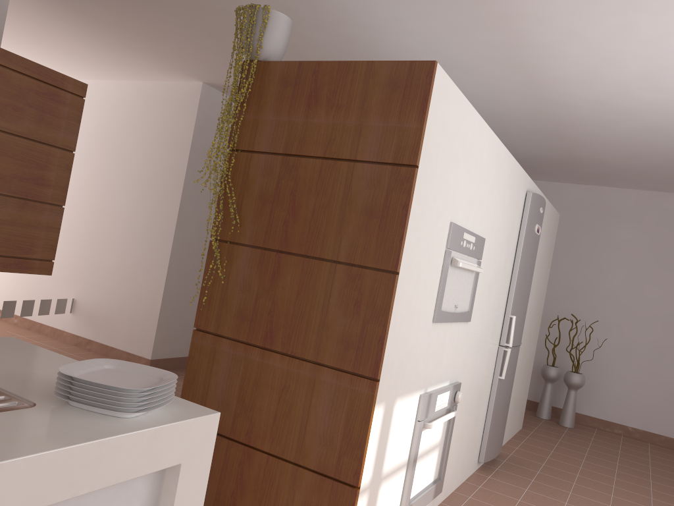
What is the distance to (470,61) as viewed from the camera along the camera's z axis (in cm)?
343

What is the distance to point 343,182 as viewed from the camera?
7.51 feet

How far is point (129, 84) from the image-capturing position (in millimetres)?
5390

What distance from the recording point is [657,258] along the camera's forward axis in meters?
5.91

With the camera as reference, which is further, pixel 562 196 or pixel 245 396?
pixel 562 196

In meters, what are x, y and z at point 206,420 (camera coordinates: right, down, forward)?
(-0.30, 0.39, 1.35)

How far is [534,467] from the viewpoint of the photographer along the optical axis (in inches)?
166

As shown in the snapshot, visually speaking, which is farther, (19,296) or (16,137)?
(19,296)

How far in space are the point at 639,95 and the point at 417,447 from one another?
2460 mm

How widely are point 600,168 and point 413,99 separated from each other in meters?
3.94

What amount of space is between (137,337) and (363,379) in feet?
11.2

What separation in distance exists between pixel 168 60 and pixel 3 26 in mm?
1271

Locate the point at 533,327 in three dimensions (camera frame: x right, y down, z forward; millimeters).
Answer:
(1704, 642, 5061)

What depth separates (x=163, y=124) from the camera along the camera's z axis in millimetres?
5144

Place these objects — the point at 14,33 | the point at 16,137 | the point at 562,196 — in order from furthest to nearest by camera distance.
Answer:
the point at 562,196 > the point at 14,33 > the point at 16,137

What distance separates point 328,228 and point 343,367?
1.78ft

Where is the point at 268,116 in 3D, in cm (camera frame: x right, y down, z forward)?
(-29, -58, 249)

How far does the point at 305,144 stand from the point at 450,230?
75 cm

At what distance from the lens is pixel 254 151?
8.24ft

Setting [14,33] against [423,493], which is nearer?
[423,493]

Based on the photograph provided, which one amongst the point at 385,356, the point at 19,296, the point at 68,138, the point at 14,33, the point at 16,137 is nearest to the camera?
the point at 385,356

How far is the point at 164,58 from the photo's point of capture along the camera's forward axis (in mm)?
4506

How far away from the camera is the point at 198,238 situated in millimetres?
5232
